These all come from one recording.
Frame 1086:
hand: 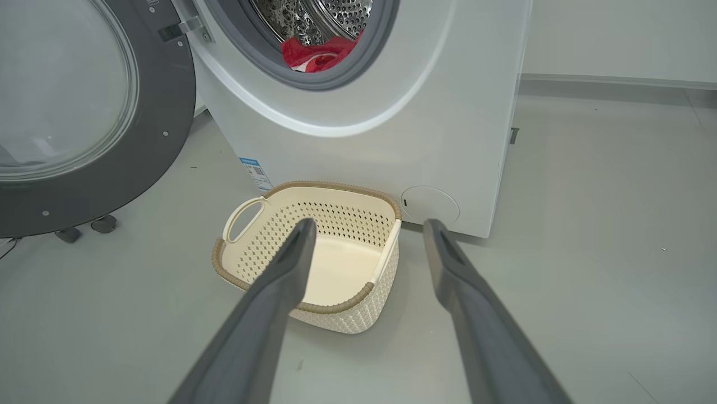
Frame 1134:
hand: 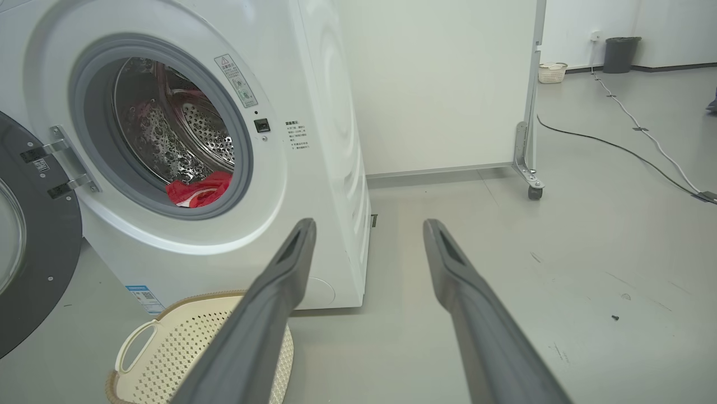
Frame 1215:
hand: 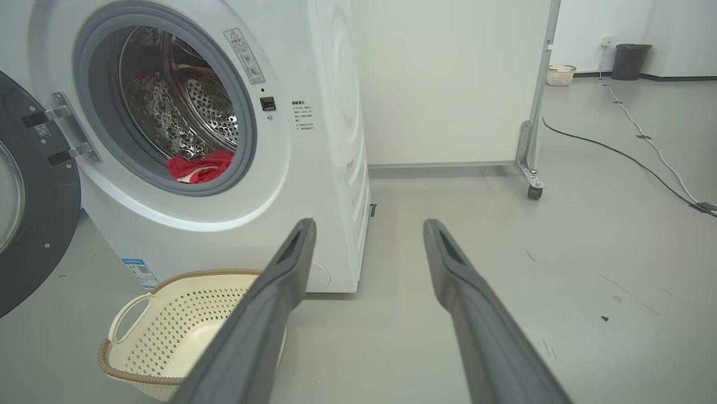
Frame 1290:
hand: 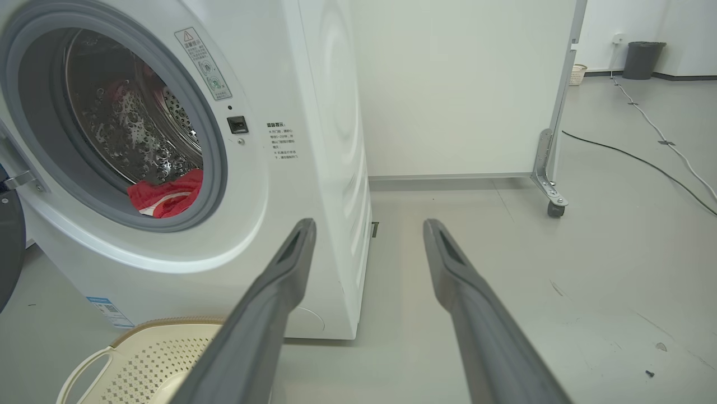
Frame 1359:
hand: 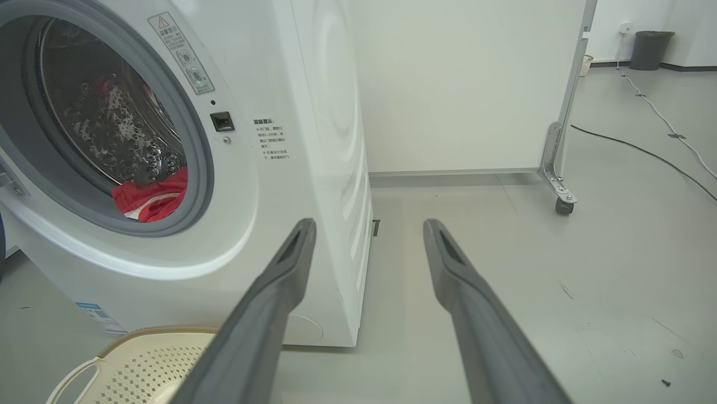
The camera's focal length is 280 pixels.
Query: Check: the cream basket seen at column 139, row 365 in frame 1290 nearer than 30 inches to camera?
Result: Yes
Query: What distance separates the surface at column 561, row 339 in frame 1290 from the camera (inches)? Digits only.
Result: 21.5
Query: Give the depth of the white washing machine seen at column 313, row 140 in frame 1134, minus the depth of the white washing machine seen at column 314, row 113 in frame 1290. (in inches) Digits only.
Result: 4.1
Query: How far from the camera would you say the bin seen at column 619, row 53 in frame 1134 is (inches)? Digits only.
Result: 81.7
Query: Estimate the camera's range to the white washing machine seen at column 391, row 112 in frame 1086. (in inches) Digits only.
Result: 16.3
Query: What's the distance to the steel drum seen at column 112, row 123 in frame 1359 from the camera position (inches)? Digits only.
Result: 22.2
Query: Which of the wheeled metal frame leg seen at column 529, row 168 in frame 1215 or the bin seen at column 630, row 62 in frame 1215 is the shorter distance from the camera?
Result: wheeled metal frame leg
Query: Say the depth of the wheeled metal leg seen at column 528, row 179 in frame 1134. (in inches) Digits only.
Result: 38.3
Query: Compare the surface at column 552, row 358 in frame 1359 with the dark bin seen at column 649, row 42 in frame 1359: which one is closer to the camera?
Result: surface at column 552, row 358 in frame 1359
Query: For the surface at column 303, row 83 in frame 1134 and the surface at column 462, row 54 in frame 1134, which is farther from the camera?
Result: surface at column 462, row 54 in frame 1134
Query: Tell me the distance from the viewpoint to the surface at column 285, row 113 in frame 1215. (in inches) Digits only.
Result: 17.4
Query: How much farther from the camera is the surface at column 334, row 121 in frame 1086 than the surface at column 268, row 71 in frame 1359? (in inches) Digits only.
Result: 8.9
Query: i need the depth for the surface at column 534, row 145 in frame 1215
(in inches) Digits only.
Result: 40.1
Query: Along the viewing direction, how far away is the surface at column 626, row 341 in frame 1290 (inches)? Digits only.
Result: 20.6
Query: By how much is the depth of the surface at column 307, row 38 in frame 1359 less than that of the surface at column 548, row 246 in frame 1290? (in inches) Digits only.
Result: 18.0
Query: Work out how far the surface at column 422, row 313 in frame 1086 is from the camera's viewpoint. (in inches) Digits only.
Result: 18.8
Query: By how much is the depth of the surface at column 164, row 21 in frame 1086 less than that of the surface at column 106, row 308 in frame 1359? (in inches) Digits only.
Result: 5.2
